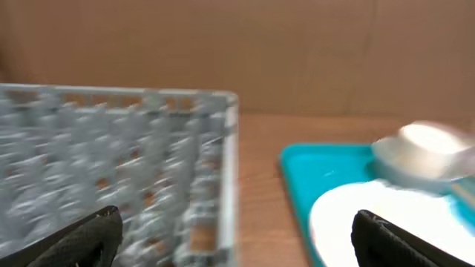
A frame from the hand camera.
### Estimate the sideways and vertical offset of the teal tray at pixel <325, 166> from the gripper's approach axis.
right by 15.4 centimetres, then down by 16.6 centimetres

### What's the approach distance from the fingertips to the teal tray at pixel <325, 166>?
28.6 centimetres

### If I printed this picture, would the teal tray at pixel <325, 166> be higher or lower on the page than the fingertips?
higher

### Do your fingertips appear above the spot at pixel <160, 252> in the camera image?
yes

